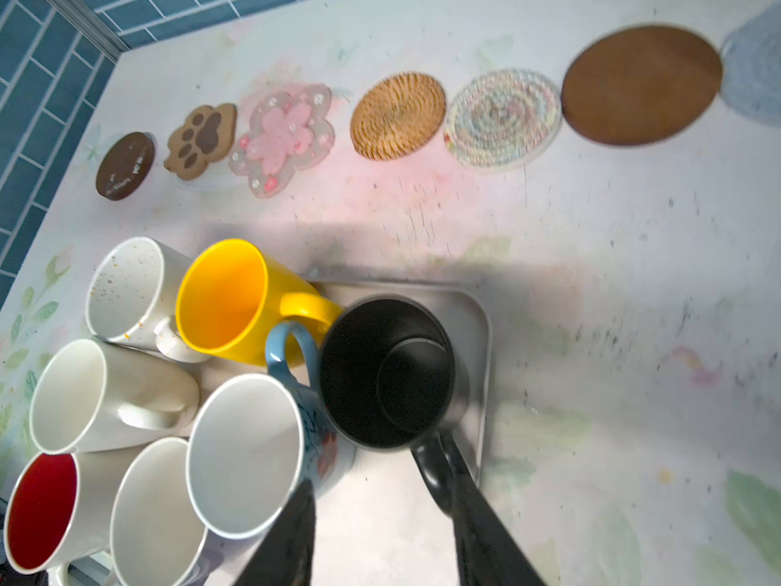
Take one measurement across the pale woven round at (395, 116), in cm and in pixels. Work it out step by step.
Physical size: about 10.8 cm
Opposite edges: (350, 132), (445, 100)
Apparent size = sqrt((445 - 350)^2 + (132 - 100)^2) = 100 px
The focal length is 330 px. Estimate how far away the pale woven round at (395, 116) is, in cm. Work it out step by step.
Depth = focal length * physical size / apparent size = 330 * 10.8 / 100 = 35.6 cm
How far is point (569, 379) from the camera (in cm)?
23.9
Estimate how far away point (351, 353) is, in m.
0.23
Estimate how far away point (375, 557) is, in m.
0.25
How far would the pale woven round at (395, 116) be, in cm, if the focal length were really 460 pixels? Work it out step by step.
Depth = focal length * physical size / apparent size = 460 * 10.8 / 100 = 49.7 cm
